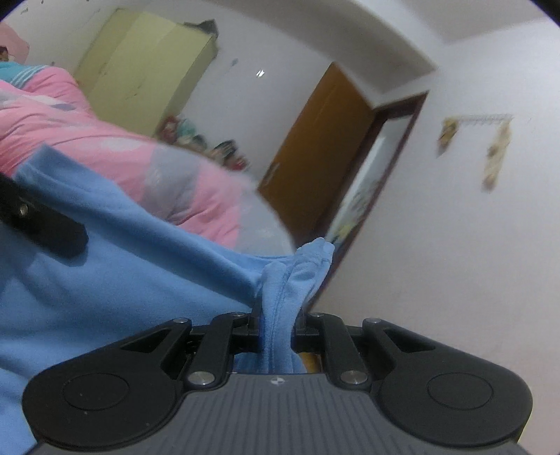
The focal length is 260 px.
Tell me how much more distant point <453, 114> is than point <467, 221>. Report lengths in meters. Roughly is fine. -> ~0.3 m
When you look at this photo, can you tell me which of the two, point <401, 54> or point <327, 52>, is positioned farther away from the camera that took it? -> Point <327, 52>
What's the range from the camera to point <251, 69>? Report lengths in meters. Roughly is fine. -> ~2.0 m
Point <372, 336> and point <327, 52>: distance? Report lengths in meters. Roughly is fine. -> ~2.7 m
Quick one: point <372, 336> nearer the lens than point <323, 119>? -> Yep
